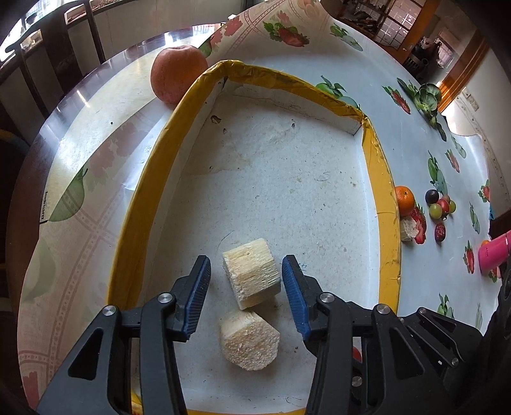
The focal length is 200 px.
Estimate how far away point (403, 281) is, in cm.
15.4
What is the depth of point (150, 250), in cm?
11.9
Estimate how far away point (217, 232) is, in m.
0.142
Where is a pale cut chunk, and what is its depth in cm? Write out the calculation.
Location: (249, 265)
Edges: (230, 282), (275, 264)
Apparent size = √((275 - 230)² + (282 - 264)²) = 48 px
Real size ≈ 2.7 cm
Distance from the camera = focal length × real size / apparent size = 200 × 2.7 / 48 = 11.2 cm
